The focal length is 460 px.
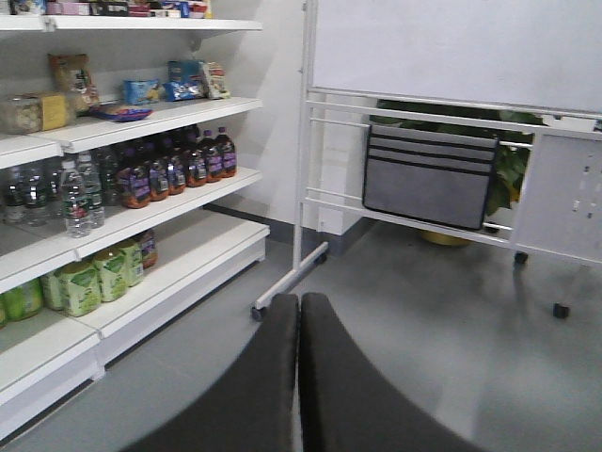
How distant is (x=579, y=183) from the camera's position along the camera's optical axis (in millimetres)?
1299

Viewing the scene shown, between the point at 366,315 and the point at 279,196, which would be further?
the point at 279,196

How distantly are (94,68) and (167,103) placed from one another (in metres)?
0.27

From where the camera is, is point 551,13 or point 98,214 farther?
point 98,214

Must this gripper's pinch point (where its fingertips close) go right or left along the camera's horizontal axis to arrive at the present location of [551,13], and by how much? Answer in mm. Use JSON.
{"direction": "right", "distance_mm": 652}

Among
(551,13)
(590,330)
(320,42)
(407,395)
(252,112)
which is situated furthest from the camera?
(252,112)

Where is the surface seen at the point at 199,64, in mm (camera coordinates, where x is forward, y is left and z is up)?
(1881, 397, 592)

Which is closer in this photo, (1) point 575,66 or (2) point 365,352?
(1) point 575,66

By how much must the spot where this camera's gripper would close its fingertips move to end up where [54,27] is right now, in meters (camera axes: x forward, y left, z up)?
(0.983, 0.574, 0.462)

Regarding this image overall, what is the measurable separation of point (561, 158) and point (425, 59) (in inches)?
18.60

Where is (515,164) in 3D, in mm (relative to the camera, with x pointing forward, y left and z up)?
(1912, -887, 193)

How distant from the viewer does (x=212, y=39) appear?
6.991ft

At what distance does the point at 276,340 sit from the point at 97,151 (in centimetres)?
157.8

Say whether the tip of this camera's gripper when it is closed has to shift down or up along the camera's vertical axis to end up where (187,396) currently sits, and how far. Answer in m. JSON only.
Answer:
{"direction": "down", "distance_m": 0.508}

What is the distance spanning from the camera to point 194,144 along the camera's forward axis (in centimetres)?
177.4

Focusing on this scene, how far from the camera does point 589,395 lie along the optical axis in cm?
139.9

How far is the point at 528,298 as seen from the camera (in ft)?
6.23

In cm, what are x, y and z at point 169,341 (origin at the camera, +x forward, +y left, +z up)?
(158.1, 43.5, -43.9)

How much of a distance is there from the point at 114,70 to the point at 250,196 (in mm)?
881

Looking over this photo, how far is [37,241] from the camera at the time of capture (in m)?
1.33

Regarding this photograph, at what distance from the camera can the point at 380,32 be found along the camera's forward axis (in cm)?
142.3

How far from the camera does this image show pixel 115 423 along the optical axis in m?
1.26

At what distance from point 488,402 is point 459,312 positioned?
0.47 meters

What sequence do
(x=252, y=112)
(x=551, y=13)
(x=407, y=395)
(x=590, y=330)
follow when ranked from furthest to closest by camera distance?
(x=252, y=112), (x=590, y=330), (x=407, y=395), (x=551, y=13)

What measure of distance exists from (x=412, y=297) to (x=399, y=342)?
312mm

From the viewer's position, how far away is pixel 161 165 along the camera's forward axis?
1.61 metres

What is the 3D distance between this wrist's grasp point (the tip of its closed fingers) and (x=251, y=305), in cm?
172.2
